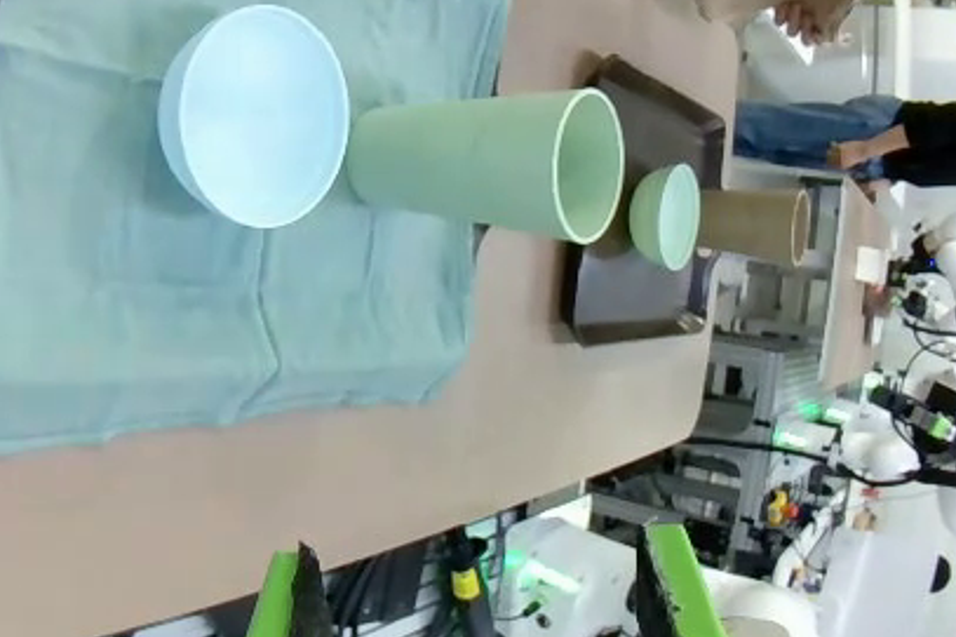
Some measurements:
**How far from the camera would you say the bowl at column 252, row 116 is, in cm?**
44.5 centimetres.

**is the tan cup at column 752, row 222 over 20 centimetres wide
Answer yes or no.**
No.

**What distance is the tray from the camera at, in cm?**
94.6 centimetres.

